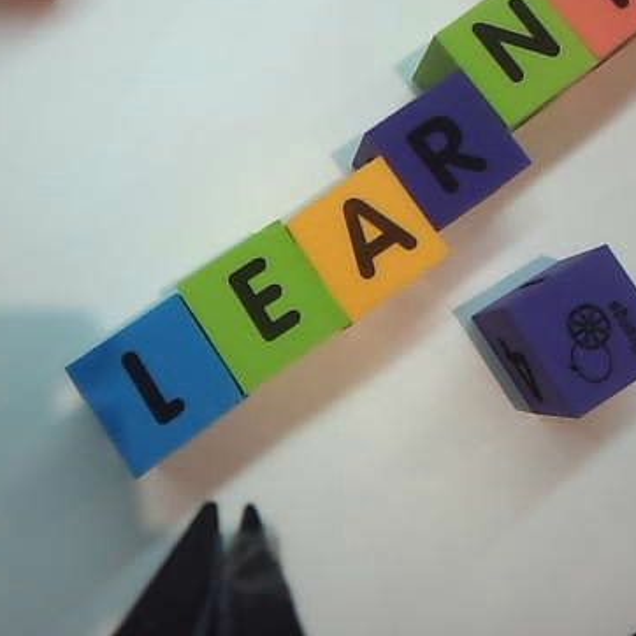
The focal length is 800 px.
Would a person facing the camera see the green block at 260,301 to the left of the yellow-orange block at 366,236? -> no
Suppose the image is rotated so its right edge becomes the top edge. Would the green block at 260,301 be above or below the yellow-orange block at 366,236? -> below
